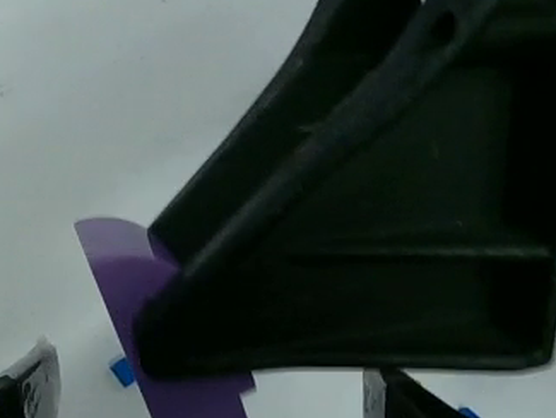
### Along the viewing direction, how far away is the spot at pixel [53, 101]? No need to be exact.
44 cm

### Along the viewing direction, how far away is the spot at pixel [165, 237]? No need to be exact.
16 cm

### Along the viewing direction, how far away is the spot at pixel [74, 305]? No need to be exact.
39 cm

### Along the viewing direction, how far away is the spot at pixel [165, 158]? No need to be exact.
46 cm

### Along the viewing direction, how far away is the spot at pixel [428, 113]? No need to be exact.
12 cm

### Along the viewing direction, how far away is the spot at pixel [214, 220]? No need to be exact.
16 cm

